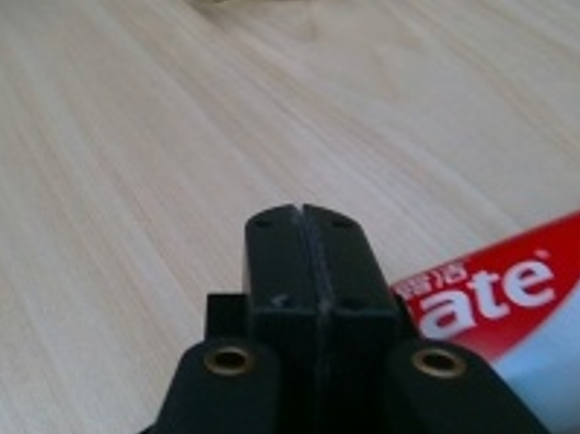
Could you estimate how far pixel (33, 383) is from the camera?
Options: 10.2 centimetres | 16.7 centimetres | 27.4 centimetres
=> 16.7 centimetres
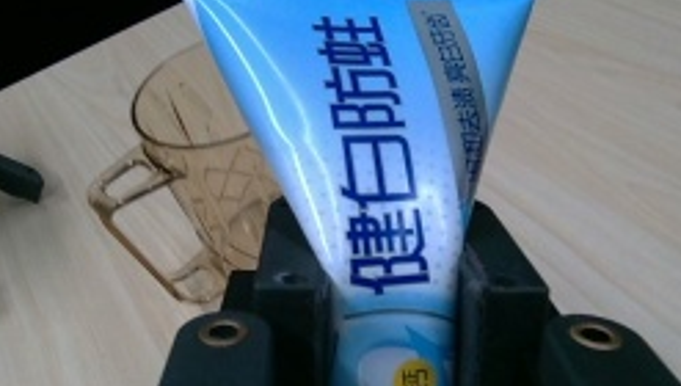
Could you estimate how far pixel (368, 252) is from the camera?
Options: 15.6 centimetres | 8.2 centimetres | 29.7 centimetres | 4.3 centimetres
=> 8.2 centimetres
